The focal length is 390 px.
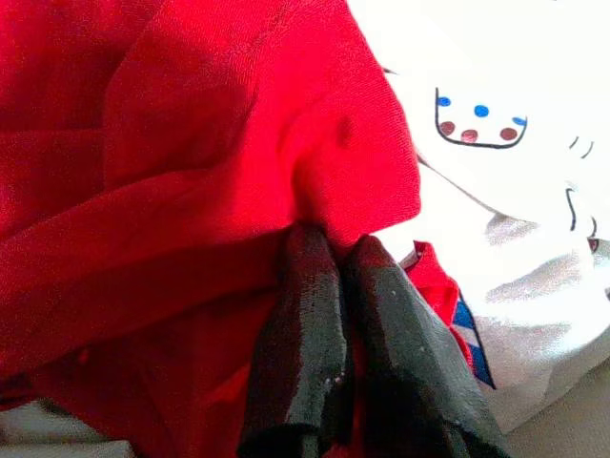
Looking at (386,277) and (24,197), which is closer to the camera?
(386,277)

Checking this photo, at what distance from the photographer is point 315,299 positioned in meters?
0.066

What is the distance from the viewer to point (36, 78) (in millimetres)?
104

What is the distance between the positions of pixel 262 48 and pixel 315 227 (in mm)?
42

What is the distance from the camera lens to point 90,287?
0.289 ft

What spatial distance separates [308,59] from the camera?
0.089m

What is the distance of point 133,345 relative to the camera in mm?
102

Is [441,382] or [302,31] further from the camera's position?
[302,31]

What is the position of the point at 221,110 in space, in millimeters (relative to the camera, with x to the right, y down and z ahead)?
(-18, -25, 86)

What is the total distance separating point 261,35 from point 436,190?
7.0 centimetres

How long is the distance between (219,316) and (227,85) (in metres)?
0.056

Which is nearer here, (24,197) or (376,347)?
(376,347)

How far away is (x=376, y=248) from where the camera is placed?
80 millimetres

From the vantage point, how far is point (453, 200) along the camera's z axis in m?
0.125

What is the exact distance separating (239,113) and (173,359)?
64mm

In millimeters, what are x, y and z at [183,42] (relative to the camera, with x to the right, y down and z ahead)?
(-28, -41, 87)

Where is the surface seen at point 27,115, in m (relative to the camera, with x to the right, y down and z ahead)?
(-0.075, -0.029, 0.104)

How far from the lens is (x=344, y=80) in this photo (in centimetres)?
9.2

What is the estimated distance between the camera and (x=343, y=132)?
0.090 metres

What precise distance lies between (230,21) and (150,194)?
0.043m

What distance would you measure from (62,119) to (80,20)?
26 millimetres
